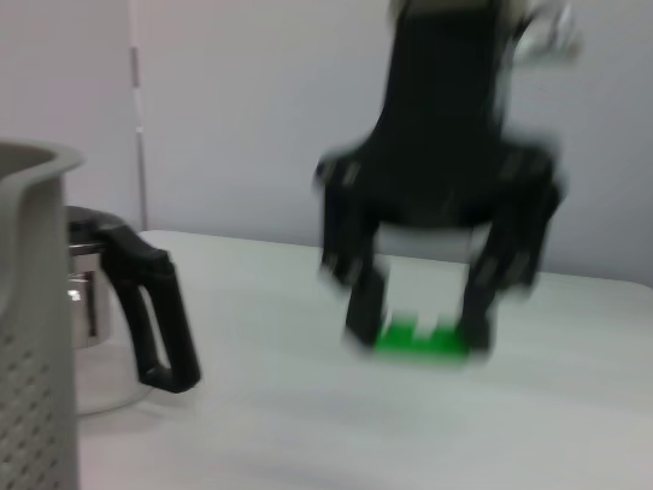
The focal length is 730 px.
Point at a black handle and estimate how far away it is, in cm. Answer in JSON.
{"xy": [134, 265], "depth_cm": 44.1}
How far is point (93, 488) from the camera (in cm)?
40.8
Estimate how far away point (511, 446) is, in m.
0.477
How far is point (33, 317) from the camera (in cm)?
26.0
